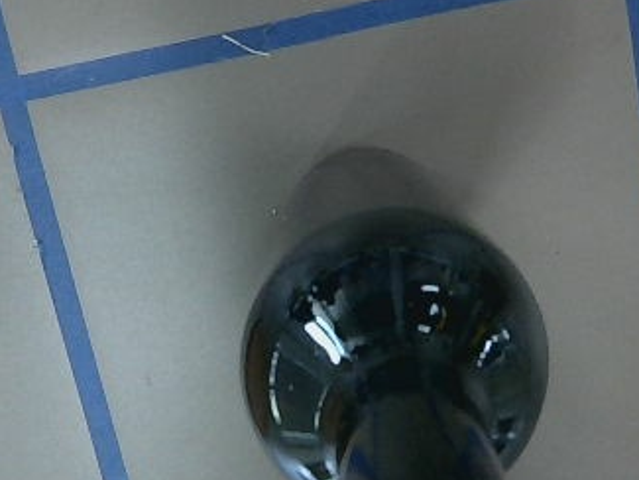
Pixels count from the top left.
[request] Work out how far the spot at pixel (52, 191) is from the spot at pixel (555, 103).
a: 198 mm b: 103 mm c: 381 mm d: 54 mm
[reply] a
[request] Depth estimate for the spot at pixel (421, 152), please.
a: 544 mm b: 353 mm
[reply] b
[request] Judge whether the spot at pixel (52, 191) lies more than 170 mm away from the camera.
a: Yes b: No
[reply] a
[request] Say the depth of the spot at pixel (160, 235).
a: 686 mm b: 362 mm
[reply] b
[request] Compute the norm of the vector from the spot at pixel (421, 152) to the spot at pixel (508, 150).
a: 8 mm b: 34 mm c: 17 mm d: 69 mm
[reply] b
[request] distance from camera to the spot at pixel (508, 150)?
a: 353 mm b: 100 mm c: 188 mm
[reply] a
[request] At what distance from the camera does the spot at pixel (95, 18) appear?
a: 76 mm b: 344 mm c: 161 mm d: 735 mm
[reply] b
